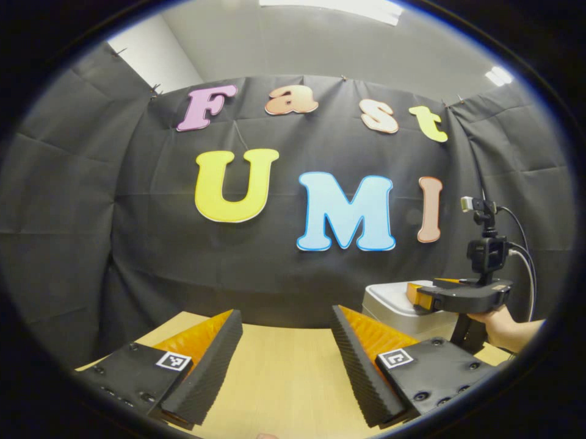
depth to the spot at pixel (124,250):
27.8 inches.
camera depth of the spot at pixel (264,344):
22.7 inches.
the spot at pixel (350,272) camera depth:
29.3 inches.
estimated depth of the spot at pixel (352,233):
29.5 inches.
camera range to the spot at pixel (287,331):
27.6 inches.
